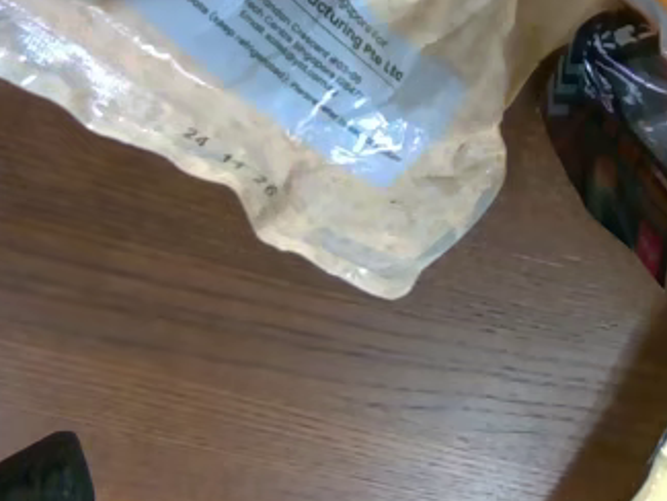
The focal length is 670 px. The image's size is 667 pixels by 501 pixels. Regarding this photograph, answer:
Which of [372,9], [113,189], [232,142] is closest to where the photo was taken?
[372,9]

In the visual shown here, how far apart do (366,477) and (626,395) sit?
9.3 cm

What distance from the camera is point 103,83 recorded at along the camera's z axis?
15.3cm

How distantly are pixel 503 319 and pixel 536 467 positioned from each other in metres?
0.060

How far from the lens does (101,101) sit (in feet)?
0.517

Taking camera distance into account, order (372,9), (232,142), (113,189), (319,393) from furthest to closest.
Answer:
(319,393) → (113,189) → (232,142) → (372,9)

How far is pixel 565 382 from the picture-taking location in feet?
0.713

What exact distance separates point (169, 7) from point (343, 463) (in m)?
0.151

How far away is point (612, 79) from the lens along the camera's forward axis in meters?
0.160

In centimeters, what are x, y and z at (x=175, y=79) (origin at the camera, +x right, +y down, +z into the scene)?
(-3.3, -3.6, 14.6)

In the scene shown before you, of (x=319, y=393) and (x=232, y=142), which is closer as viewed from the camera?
(x=232, y=142)

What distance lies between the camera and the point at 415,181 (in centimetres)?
16.3

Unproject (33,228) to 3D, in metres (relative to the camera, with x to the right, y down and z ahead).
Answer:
(-0.080, -0.006, 0.192)

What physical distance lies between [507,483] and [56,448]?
17.6 centimetres

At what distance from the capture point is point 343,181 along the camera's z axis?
0.158m

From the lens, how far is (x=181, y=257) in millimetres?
197

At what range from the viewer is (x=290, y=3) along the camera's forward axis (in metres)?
0.136

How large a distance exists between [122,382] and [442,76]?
13.2 cm

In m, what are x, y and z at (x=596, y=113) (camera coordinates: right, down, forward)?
(0.068, -0.036, 0.165)

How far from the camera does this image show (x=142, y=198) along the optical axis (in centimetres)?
19.0

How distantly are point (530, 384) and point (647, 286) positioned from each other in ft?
0.165

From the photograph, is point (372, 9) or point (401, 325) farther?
point (401, 325)
